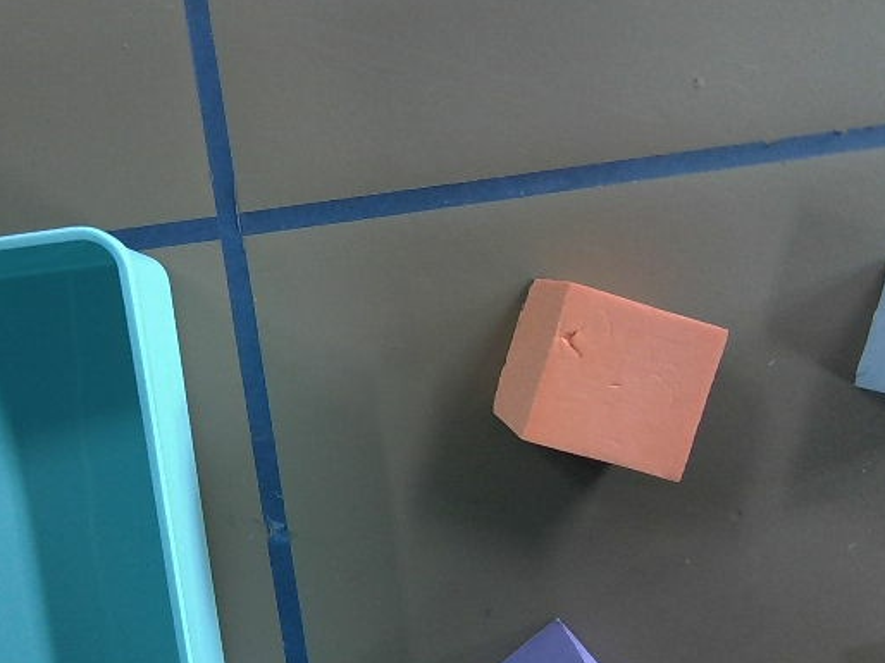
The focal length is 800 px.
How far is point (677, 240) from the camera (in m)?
0.349
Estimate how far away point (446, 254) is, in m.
0.346
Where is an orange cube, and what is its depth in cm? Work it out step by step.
Position in the image: (606, 374)
Opposite edges: (583, 455), (630, 301)
Span in pixels = √((630 − 583)² + (455 − 301)²) = 161 px
Physical span ≈ 5.9 cm
Distance = focal length × physical span / span in pixels = 800 × 5.9 / 161 = 29.3 cm
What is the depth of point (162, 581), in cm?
35.2
